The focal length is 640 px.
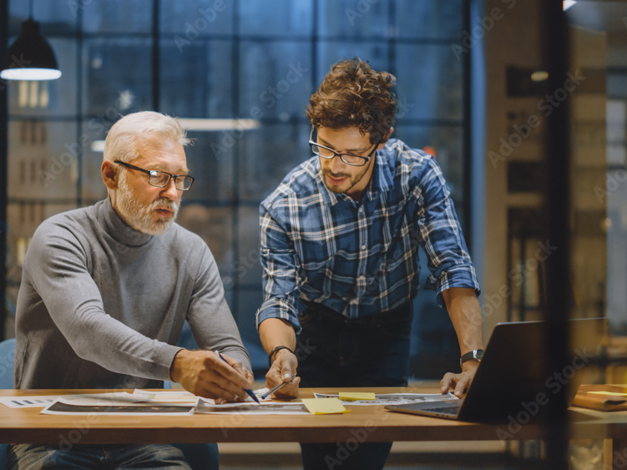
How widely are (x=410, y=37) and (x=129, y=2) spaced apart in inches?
69.7

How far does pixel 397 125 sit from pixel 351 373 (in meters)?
2.39

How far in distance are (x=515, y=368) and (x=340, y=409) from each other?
0.36 metres

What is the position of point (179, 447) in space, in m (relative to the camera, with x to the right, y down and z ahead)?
(-0.36, 0.58, 1.74)

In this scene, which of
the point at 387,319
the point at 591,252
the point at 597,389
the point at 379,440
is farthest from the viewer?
the point at 387,319

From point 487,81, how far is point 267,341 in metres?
2.97

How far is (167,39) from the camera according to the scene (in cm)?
396

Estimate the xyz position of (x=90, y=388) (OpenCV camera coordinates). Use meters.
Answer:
(-0.59, 0.41, 1.69)

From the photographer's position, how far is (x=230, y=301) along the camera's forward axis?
3933 millimetres

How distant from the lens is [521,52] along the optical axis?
4.19m

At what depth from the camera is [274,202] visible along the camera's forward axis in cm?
202

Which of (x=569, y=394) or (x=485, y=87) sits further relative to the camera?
(x=485, y=87)

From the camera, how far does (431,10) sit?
4.14 metres

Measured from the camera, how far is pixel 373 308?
81.5 inches

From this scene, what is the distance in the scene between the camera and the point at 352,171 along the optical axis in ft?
6.05

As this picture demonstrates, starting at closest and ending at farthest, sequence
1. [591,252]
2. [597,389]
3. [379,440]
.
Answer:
[591,252]
[379,440]
[597,389]

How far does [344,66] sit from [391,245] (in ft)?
1.93

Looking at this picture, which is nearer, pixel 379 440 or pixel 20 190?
pixel 379 440

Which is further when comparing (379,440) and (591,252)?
(379,440)

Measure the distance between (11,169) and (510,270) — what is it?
3188mm

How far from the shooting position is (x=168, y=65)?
155 inches

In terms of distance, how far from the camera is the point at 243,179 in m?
3.95

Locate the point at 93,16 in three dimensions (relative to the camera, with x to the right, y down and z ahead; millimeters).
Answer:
(-1355, -1350, 3946)
